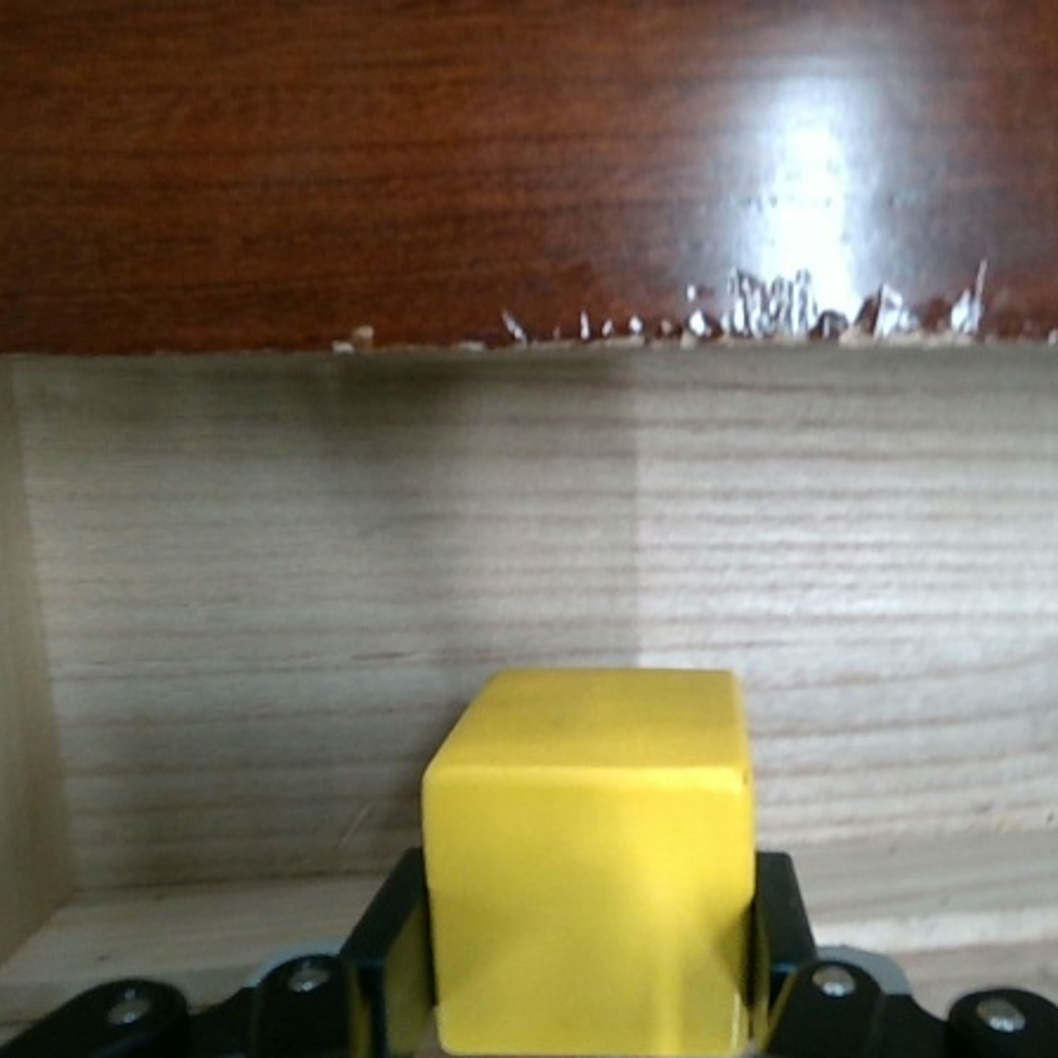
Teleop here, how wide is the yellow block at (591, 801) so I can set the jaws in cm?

4.9

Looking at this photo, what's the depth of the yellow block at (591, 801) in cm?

13.8

